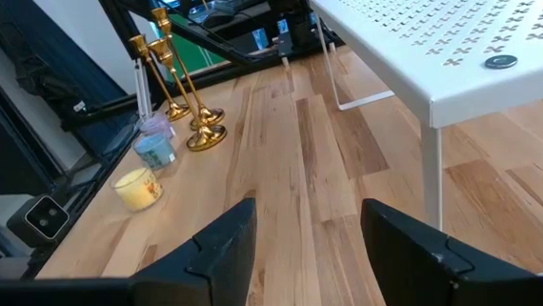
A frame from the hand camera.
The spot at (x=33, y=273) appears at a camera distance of 0.360 m.
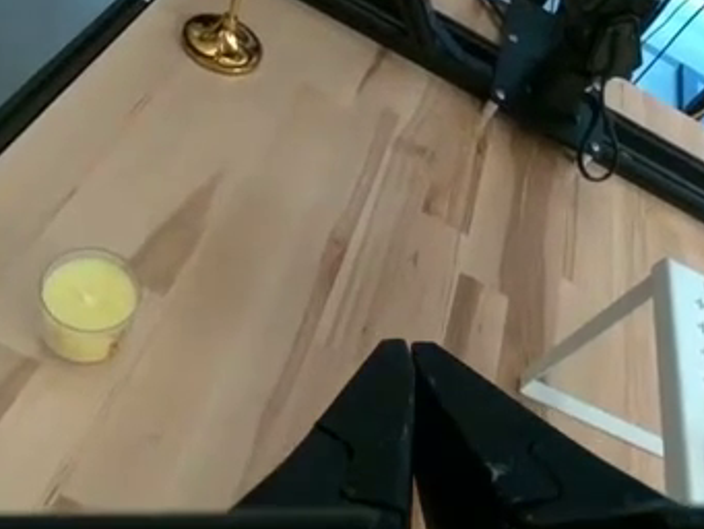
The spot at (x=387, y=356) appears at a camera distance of 0.098 m.
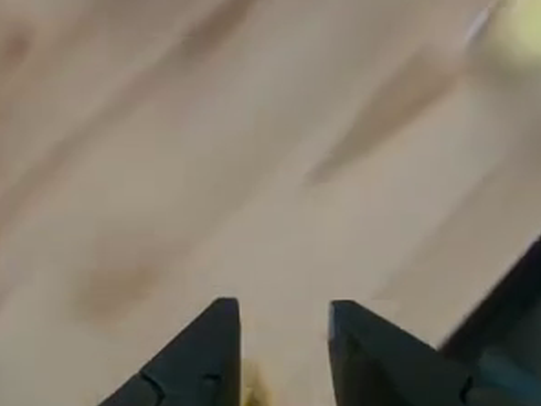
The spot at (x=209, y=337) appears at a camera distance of 0.084 m.
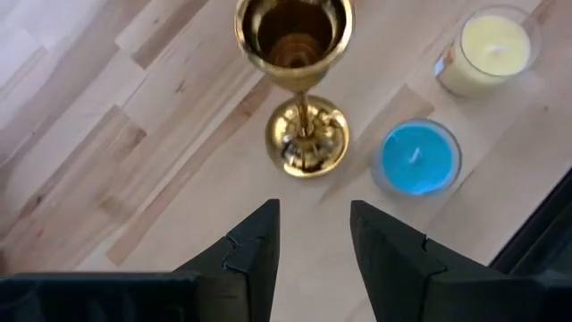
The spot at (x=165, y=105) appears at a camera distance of 0.253 m.
